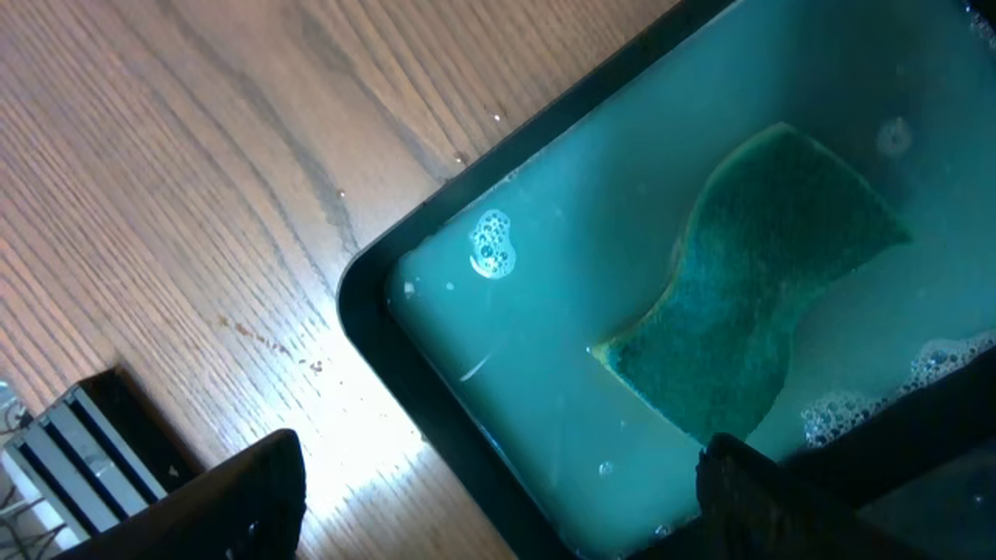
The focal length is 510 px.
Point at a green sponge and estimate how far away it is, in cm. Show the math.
Location: (789, 224)
Edges: (649, 403), (845, 163)
Size in the image = √((845 − 649)² + (403 − 163)²) = 310 px
Real size ≈ 11.2 cm
Depth = focal length × real size ÷ size in the image = 510 × 11.2 ÷ 310 = 18.4 cm
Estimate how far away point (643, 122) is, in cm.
20.7
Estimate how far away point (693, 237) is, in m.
0.196
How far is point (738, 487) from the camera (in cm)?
8.1
